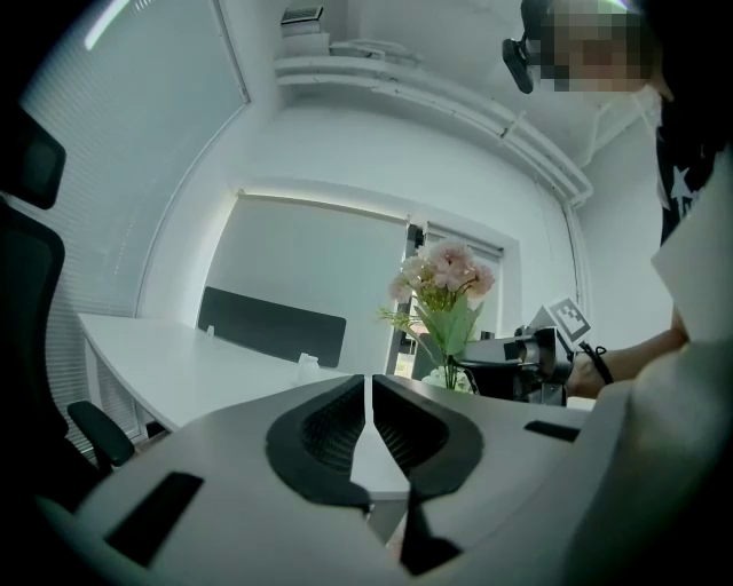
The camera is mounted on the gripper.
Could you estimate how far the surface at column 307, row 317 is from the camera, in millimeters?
754 mm
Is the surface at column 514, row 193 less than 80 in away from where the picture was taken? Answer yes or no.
yes
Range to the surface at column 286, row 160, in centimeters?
91.4 cm
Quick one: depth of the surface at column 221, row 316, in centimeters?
71.1 cm
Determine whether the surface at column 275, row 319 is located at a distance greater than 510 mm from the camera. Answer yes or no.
yes
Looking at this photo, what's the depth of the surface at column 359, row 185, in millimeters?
925 mm
